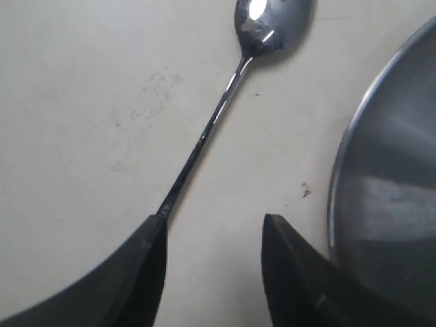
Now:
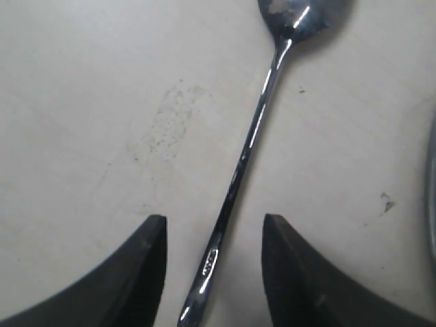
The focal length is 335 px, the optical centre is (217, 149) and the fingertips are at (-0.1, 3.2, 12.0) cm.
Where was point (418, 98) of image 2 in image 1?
[341, 115]
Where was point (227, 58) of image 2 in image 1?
[204, 59]
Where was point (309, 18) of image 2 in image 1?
[272, 39]
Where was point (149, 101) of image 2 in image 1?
[136, 79]
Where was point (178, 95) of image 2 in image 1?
[161, 79]
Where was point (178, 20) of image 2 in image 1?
[170, 20]
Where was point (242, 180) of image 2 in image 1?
[199, 155]
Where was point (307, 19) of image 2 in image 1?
[270, 39]
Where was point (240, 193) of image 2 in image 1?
[196, 166]
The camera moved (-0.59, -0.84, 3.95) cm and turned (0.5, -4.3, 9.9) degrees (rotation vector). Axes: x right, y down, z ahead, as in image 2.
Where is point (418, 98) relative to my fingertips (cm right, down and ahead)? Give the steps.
Match in image 1: (341, 115)
Lens distortion: small
Corrected for the turn = (341, 115) rotated by (-0.5, 4.3, -9.9) degrees = (362, 93)
Parallax in x = 362 - 418 = -56 px
Pixels from centre = 362 - 217 = 145 px
Depth = (focal length × move right - pixels from centre × move ahead) / parallax = (335 × (-0.59) - 145 × 3.95) / (-56) = (-197.65 - 572.75) / (-56) = -770.4 / (-56) = 13.8 cm
Right of the camera = (x - centre x) × depth / focal length = (418 - 217) × 13.8 / 335 = 8.3 cm
Down from the camera = (y - centre y) × depth / focal length = (98 - 149) × 13.8 / 335 = -2.1 cm
Offset = (right, down, depth) - fingertips = (8.3, -2.1, 13.8) - (-0.1, 3.2, 12.0) = (8.4, -5.3, 1.8) cm
If I closed now, would that point be between the fingertips? no
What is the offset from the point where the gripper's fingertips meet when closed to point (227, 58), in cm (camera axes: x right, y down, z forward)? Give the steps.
Match in image 1: (204, 59)
Lens distortion: small
Corrected for the turn = (204, 59) rotated by (-0.5, 4.3, -9.9) degrees = (214, 64)
Parallax in x = 214 - 227 = -13 px
Pixels from centre = 214 - 217 = -3 px
Depth = (focal length × move right - pixels from centre × move ahead) / parallax = (335 × (-0.59) - (-3) × 3.95) / (-13) = (-197.65 - (-11.85)) / (-13) = -185.8 / (-13) = 14.3 cm
Right of the camera = (x - centre x) × depth / focal length = (227 - 217) × 14.3 / 335 = 0.4 cm
Down from the camera = (y - centre y) × depth / focal length = (58 - 149) × 14.3 / 335 = -3.9 cm
Offset = (right, down, depth) - fingertips = (0.4, -3.9, 14.3) - (-0.1, 3.2, 12.0) = (0.5, -7.1, 2.3) cm
If I closed now, would that point be between the fingertips? no
